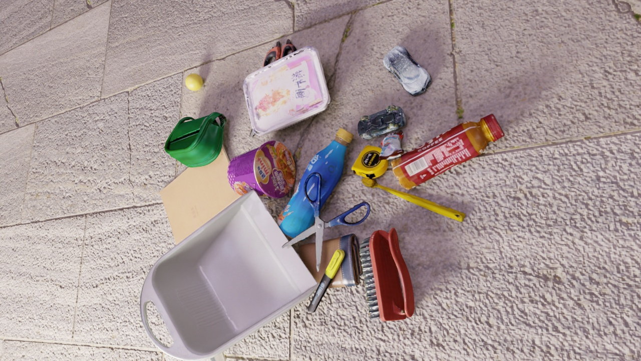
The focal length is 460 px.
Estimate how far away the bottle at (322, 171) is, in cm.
84.2
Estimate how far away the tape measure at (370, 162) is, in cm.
81.1
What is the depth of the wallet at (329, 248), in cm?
81.6
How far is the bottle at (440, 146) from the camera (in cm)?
73.3
